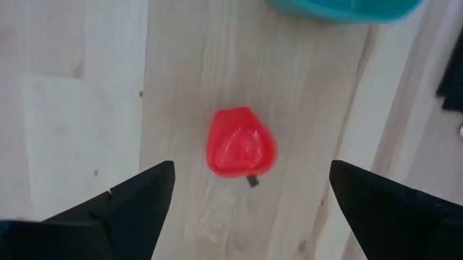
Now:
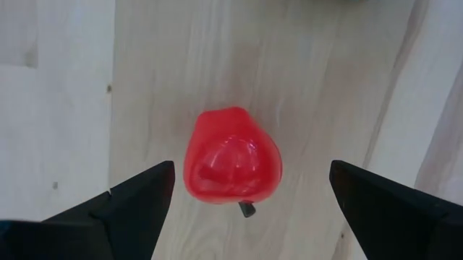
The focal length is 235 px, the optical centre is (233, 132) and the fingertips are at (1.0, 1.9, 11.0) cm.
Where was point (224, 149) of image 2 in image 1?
[236, 138]
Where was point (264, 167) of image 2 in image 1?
[265, 149]
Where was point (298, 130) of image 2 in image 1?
[287, 124]
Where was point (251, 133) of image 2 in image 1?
[255, 126]
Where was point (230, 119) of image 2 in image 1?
[239, 116]
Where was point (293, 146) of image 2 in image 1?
[283, 136]
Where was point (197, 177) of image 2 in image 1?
[217, 158]
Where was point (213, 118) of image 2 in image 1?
[226, 115]
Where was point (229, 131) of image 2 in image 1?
[239, 124]
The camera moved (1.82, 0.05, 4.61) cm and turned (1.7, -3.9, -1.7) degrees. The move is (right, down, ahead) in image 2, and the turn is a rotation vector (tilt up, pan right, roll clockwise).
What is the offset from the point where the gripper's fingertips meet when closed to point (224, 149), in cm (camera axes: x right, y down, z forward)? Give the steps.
Same point in image 1: (236, 138)
Lens distortion: small
Corrected for the turn = (236, 138) rotated by (-1.7, 3.9, 1.7) degrees = (252, 145)
Parallax in x = 252 - 224 = 28 px
Pixels from centre = 252 - 233 = 19 px
Depth = (focal length · move right - pixels from centre · move ahead) / parallax = (235 · 1.82 - 19 · 4.61) / 28 = (427.7 - 87.59) / 28 = 340.11 / 28 = 12.1 cm
Right of the camera = (x - centre x) · depth / focal length = (224 - 233) · 12.1 / 235 = -0.5 cm
Down from the camera = (y - centre y) · depth / focal length = (149 - 132) · 12.1 / 235 = 0.9 cm
Offset = (right, down, depth) - fingertips = (-0.5, 0.9, 12.1) - (1.0, 1.9, 11.0) = (-1.5, -1.0, 1.1) cm
Between the fingers? maybe
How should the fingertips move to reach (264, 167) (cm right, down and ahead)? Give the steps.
Same point in image 1: (265, 149)
Lens distortion: small
Corrected for the turn = (265, 149) rotated by (-1.7, 3.9, 1.7) degrees = (281, 157)
Parallax in x = 281 - 264 = 17 px
Pixels from centre = 281 - 233 = 48 px
Depth = (focal length · move right - pixels from centre · move ahead) / parallax = (235 · 1.82 - 48 · 4.61) / 17 = (427.7 - 221.28) / 17 = 206.42 / 17 = 12.1 cm
Right of the camera = (x - centre x) · depth / focal length = (264 - 233) · 12.1 / 235 = 1.6 cm
Down from the camera = (y - centre y) · depth / focal length = (167 - 132) · 12.1 / 235 = 1.8 cm
Offset = (right, down, depth) - fingertips = (1.6, 1.8, 12.1) - (1.0, 1.9, 11.0) = (0.6, -0.1, 1.1) cm
Between the fingers? maybe
